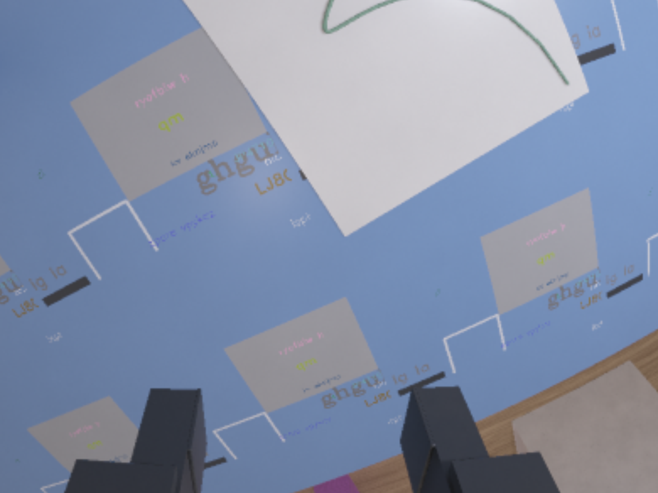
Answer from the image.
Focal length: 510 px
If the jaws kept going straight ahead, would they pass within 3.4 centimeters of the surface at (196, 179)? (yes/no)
No
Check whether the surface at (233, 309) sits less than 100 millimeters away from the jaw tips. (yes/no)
No
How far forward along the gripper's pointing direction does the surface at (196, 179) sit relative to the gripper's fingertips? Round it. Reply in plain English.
The approach depth from the fingertips to the surface at (196, 179) is about 11 inches.
